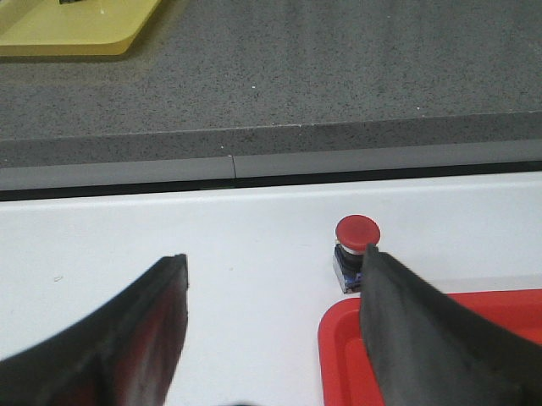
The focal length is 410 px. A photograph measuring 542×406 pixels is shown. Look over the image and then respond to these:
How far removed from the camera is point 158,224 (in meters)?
0.48

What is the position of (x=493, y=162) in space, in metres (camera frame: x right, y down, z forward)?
(0.265, -0.026, 0.500)

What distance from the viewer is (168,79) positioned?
0.53m

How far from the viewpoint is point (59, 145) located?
18.12 inches

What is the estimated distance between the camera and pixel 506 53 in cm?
51.4

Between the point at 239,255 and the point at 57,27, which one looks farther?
the point at 57,27

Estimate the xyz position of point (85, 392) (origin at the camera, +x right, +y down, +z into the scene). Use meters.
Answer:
(-0.029, 0.032, 0.064)

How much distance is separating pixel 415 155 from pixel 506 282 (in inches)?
6.52

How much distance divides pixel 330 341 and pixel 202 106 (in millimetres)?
289

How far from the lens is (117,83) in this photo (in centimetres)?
52.9

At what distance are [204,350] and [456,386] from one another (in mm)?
337

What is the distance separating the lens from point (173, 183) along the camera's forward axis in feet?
1.73

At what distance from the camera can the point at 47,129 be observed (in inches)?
18.38

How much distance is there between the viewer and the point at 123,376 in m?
0.07

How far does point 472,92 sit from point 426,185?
0.12m

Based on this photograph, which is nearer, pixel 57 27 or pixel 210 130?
pixel 210 130

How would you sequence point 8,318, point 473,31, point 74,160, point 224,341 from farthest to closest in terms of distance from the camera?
point 473,31, point 74,160, point 8,318, point 224,341

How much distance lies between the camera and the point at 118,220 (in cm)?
49.2

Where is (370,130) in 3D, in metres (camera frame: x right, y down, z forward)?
(0.106, -0.058, 0.448)

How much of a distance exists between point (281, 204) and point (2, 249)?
0.32 metres

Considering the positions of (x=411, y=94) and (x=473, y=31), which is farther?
(x=473, y=31)

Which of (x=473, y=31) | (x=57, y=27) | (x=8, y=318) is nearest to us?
(x=8, y=318)

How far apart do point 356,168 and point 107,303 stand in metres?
0.45
